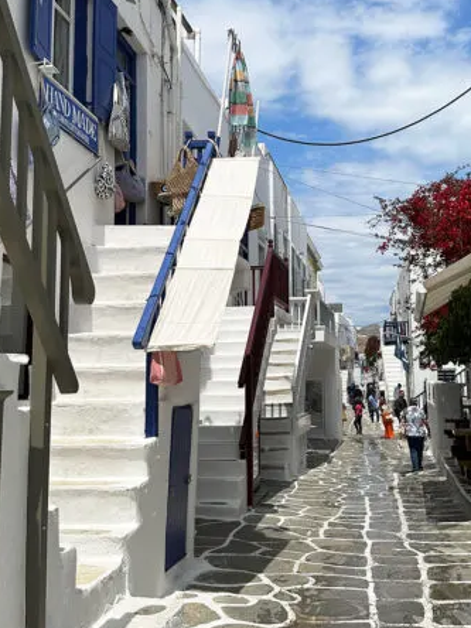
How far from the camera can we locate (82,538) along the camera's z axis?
5900mm

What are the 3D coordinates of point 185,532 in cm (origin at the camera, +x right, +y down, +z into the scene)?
(-47, 210, 785)

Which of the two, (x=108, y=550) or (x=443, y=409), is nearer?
(x=108, y=550)

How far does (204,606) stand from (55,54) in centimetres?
638

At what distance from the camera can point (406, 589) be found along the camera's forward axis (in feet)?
23.4

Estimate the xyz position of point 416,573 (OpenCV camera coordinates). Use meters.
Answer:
(1.73, 2.48, 7.69)

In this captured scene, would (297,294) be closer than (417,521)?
No

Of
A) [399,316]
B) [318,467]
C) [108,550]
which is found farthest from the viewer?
[399,316]

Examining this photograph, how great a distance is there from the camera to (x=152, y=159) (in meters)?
12.3

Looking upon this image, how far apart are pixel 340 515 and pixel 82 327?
4985 millimetres

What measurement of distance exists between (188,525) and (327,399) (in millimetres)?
19520

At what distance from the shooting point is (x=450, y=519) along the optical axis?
35.1ft

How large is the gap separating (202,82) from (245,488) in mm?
9156

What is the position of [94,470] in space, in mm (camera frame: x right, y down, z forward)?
(-1118, 1236, 6499)

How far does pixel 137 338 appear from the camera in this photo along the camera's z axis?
6.40 meters

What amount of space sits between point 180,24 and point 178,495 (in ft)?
31.3

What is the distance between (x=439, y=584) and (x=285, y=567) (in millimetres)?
1557

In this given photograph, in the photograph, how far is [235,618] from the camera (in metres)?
6.23

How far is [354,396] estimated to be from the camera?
108ft

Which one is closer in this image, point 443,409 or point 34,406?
point 34,406

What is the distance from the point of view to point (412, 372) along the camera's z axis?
38.2m

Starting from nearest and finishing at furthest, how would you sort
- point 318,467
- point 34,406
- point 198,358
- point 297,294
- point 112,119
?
point 34,406
point 198,358
point 112,119
point 318,467
point 297,294

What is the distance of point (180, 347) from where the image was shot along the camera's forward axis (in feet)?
20.7
